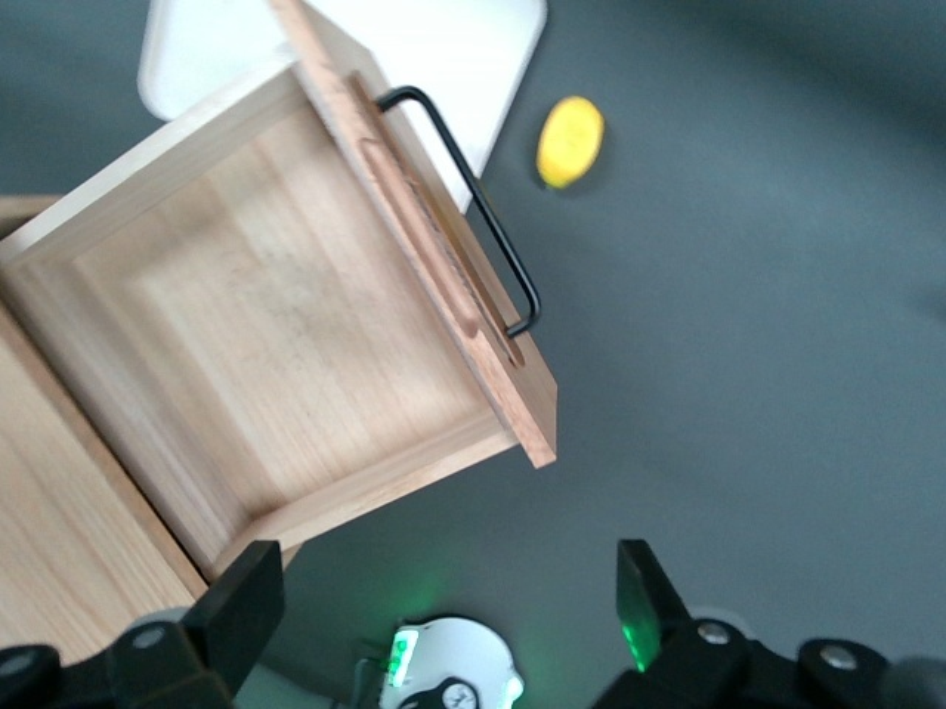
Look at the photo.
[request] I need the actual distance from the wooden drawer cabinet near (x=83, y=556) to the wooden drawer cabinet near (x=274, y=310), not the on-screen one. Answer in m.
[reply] 0.192 m.
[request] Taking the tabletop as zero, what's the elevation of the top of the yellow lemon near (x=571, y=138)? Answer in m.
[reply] 0.040 m.
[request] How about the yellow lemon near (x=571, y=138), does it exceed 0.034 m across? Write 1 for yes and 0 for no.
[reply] 1
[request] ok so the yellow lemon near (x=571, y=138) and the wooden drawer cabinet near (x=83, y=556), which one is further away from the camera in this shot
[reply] The yellow lemon.
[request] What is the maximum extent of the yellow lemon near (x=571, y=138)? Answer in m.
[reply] 0.083 m.
